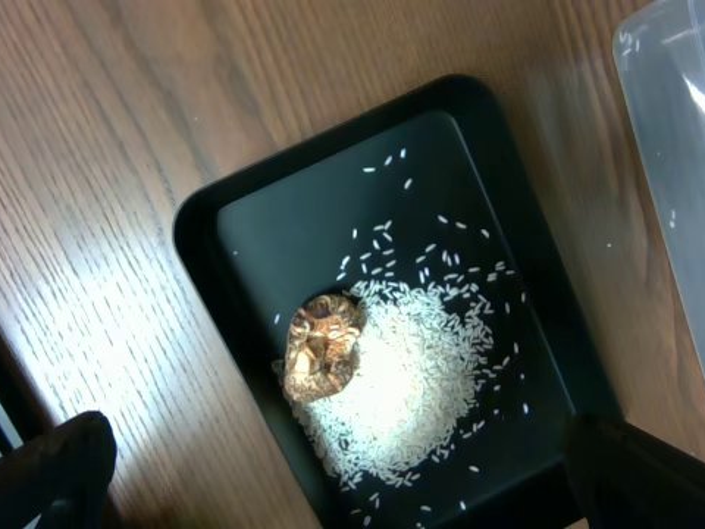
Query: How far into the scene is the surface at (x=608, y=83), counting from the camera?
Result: I'd estimate 308 mm.
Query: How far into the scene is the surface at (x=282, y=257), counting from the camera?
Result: I'd estimate 286 mm.
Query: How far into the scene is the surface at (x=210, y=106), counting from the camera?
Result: I'd estimate 274 mm.
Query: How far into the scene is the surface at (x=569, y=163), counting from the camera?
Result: I'd estimate 309 mm.
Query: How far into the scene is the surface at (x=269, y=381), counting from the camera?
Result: I'd estimate 289 mm.
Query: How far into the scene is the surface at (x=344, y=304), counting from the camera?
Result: I'd estimate 281 mm.
